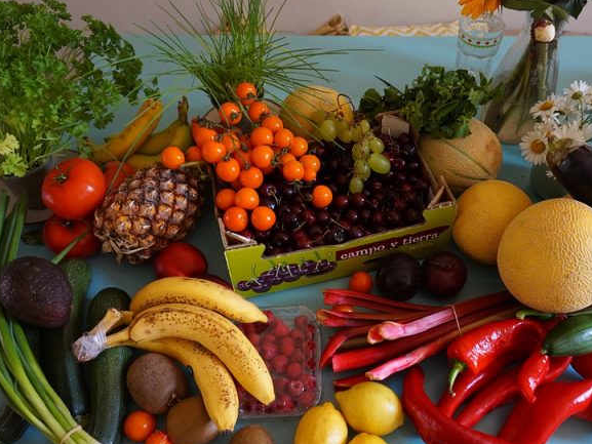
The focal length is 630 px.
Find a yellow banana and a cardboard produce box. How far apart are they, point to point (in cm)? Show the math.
Yellow banana: at (206, 336), depth ≈ 79.5 cm
Cardboard produce box: at (342, 254), depth ≈ 90.2 cm
Difference across the image ≈ 19.7 cm
Depth difference = 90.2 - 79.5 = 10.7 cm
Straight-line distance = sqrt(difference across the image^2 + depth difference^2) = sqrt(19.7^2 + 10.7^2) = 22.4 cm
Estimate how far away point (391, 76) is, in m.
1.281
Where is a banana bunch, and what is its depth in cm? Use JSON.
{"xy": [192, 338], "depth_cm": 80.5}
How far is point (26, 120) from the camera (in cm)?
83.3
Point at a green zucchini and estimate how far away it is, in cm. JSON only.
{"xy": [107, 375], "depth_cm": 78.4}
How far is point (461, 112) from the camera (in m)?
0.945
